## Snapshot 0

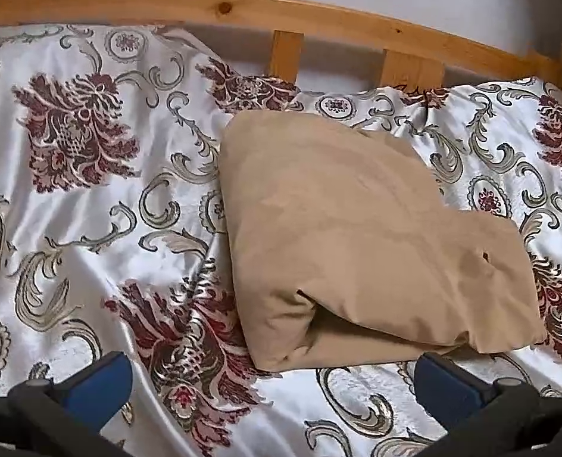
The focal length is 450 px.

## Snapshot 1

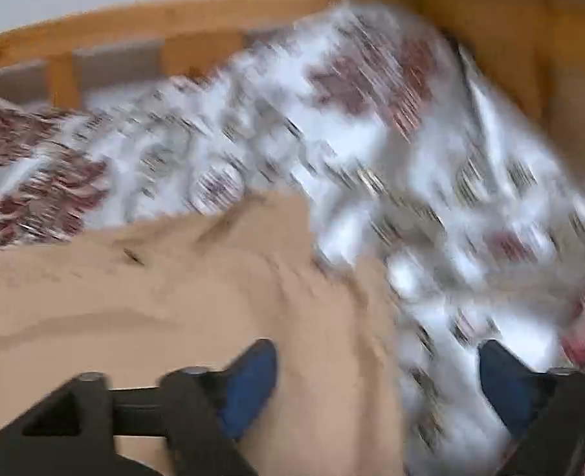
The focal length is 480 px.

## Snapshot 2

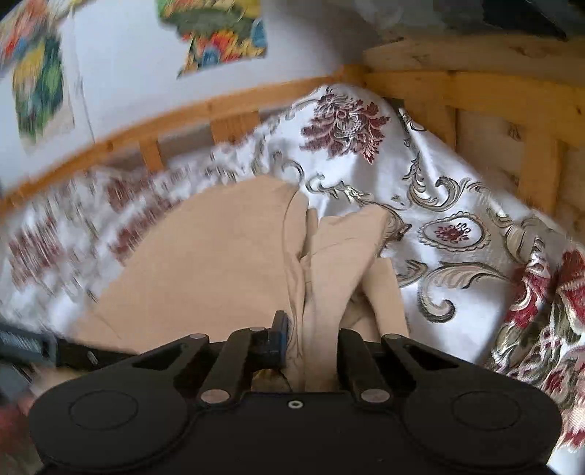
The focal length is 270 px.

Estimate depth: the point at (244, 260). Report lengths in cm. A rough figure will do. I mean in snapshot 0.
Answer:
31 cm
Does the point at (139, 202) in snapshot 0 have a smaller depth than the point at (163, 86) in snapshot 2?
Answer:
Yes
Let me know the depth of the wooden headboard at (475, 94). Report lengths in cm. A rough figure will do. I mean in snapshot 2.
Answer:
24 cm
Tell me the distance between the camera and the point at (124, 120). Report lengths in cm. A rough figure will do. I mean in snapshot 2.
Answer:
57 cm
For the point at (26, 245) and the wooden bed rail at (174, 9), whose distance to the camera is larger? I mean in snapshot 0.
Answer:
The wooden bed rail at (174, 9)
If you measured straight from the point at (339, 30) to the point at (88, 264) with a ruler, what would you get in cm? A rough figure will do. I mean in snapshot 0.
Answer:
54 cm
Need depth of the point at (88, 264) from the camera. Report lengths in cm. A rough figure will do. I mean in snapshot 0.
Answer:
33 cm
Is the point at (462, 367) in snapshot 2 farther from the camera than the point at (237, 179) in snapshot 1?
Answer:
No
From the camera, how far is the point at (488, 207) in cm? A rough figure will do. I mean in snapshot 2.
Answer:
22 cm
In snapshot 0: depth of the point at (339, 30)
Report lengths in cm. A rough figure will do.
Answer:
66 cm
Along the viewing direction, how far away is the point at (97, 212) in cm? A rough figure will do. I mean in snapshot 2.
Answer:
51 cm
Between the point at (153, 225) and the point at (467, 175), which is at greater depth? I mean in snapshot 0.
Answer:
The point at (467, 175)
